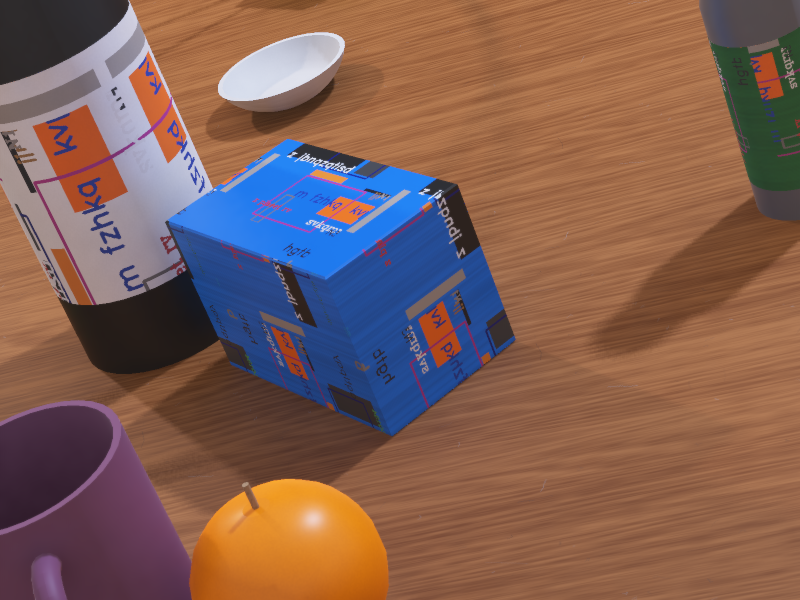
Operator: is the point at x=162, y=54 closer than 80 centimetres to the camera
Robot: No.
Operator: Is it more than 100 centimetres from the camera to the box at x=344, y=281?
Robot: No.
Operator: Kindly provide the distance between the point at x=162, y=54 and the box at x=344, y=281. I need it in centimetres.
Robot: The distance is about 53.6 centimetres.
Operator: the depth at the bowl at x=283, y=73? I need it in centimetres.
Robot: It's about 115.5 centimetres away.
